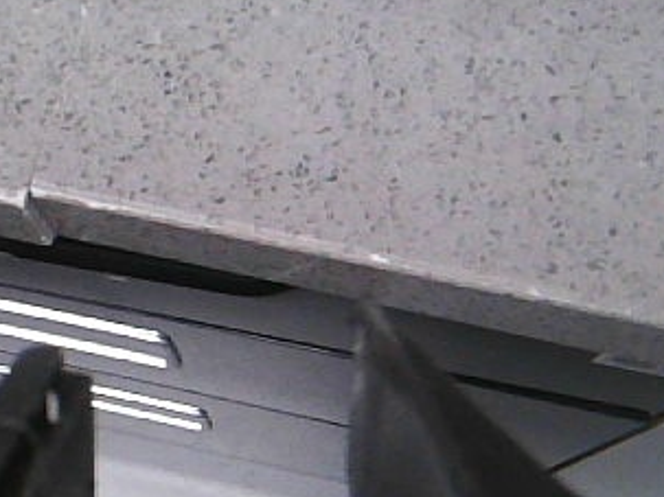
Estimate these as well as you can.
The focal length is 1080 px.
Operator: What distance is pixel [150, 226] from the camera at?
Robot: 29.4cm.
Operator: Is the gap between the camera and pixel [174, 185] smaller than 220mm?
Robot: No.
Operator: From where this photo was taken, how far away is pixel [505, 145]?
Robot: 29.6cm.
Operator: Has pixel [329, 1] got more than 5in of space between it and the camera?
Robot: Yes.
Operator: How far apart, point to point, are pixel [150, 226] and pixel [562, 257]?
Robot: 10.8cm.
